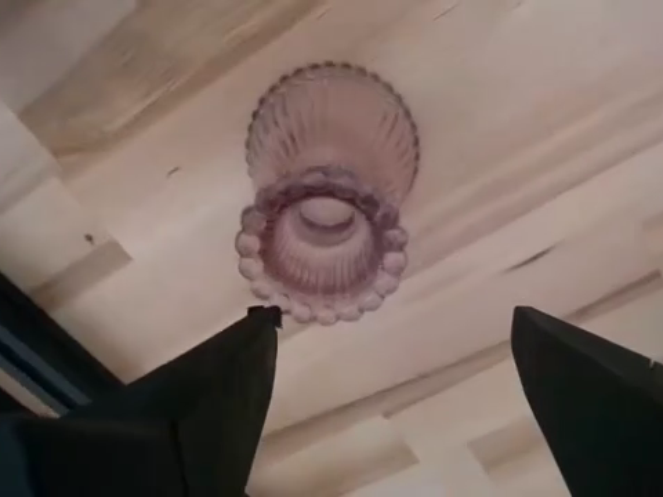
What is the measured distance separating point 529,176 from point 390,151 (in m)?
0.065

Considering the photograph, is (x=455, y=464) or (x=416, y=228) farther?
(x=455, y=464)

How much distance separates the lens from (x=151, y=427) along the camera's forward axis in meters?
0.055

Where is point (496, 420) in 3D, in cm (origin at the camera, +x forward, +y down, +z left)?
(24.1, 9.5, -9.2)

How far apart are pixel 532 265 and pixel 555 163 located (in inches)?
1.88

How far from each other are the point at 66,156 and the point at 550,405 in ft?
0.639

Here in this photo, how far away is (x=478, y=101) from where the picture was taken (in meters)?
0.172

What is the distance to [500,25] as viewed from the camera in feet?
0.526

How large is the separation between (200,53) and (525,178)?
0.138 metres

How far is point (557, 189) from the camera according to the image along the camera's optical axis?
185mm

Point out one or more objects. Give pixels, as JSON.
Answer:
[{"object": "pink glass candle stick holder", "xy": [323, 207]}]

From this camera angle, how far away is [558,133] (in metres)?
0.175

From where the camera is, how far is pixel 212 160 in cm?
18.6

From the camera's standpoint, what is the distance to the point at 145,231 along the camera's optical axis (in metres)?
0.201

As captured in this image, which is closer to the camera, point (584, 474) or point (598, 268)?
point (584, 474)

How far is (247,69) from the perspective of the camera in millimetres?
171

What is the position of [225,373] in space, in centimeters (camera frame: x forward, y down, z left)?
(7.4, 2.1, 1.7)

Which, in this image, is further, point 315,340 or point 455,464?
point 455,464
